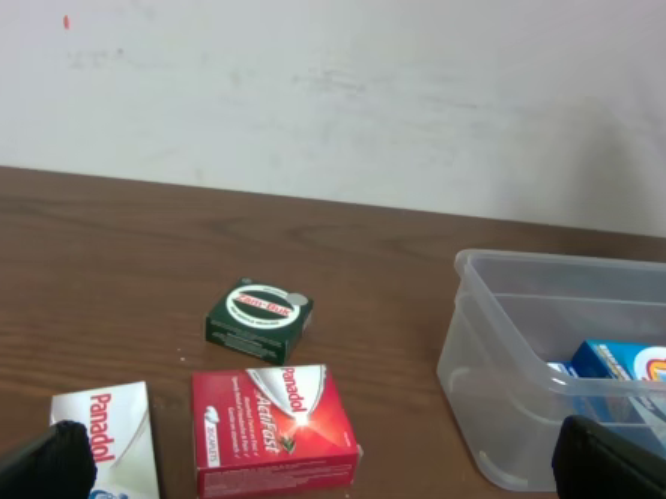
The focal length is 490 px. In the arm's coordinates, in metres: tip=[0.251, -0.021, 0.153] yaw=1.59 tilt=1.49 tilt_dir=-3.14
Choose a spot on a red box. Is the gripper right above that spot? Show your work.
Red box: at (275, 445)
Going straight down, the gripper lands: below the picture
Offset right in the picture ~ 0.004 m
Offset up in the picture ~ 0.112 m
Picture right, in the arm's axes = (cos(yaw), sin(yaw)) = (cos(1.59), sin(1.59)) = (-0.019, 1.000)
Picture up, in the arm's axes = (-sin(yaw), cos(yaw)) = (-1.000, -0.019)
Move = offset right * picture right + offset up * picture up = 0.004 * (-0.019, 1.000) + 0.112 * (-1.000, -0.019) = (-0.112, 0.002) m
Target = tip + move = (0.251, -0.021) + (-0.112, 0.002) = (0.139, -0.019) m
Distance to move = sqrt((-0.112)**2 + 0.002**2) = 0.112 m
Lined up (within 0.02 m)? 0.112 >= 0.02, so no
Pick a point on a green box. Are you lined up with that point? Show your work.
Green box: at (259, 317)
Going straight down, the gripper lands: below the picture
Offset right in the picture ~ -0.016 m
Offset up in the picture ~ 0.227 m
Picture right, in the arm's axes = (cos(yaw), sin(yaw)) = (cos(1.59), sin(1.59)) = (-0.019, 1.000)
Picture up, in the arm's axes = (-sin(yaw), cos(yaw)) = (-1.000, -0.019)
Move = offset right * picture right + offset up * picture up = -0.016 * (-0.019, 1.000) + 0.227 * (-1.000, -0.019) = (-0.227, -0.020) m
Target = tip + move = (0.251, -0.021) + (-0.227, -0.020) = (0.024, -0.041) m
Distance to move = sqrt((-0.227)**2 + (-0.020)**2) = 0.228 m
Lined up (within 0.02 m)? 0.228 >= 0.02, so no
